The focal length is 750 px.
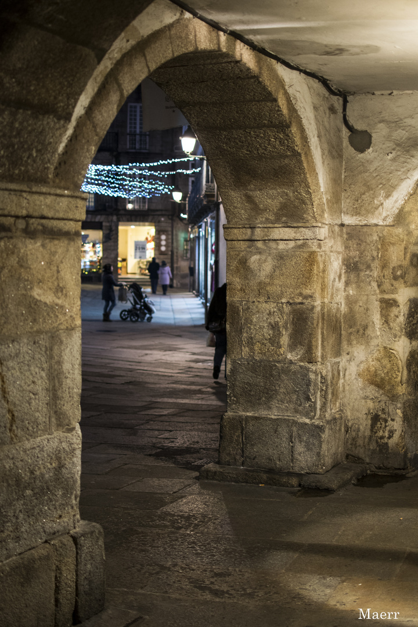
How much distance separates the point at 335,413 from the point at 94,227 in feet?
104

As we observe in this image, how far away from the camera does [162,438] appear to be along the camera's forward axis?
6355 millimetres

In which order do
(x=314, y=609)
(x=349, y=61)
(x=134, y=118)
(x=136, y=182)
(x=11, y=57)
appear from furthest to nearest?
(x=134, y=118) → (x=136, y=182) → (x=349, y=61) → (x=314, y=609) → (x=11, y=57)

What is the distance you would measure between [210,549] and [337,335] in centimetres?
211

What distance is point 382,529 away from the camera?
419cm

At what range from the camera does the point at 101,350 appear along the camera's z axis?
459 inches

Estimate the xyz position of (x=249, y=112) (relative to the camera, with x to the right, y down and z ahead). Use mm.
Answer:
(249, -1222, 4562)

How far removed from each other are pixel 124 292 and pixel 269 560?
18044mm

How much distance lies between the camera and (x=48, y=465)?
2.95 meters

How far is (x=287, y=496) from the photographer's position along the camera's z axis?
4820mm

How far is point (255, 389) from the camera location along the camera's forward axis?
5.27 m

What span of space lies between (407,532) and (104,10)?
3083 mm

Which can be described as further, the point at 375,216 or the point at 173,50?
the point at 375,216

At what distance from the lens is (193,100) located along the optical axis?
451 cm

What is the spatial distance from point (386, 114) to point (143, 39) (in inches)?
103

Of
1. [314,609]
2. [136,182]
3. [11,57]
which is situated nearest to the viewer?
[11,57]

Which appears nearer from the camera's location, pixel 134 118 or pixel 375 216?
pixel 375 216

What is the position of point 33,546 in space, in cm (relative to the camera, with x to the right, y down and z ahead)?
(-67, 89, 287)

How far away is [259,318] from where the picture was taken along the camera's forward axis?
5.26 metres

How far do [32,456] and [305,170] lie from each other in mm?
2770

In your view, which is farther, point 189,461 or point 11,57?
point 189,461

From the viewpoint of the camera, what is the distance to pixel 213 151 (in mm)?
4965

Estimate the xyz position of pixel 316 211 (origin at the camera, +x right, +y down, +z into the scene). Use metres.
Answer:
(0.72, -0.69, 5.04)
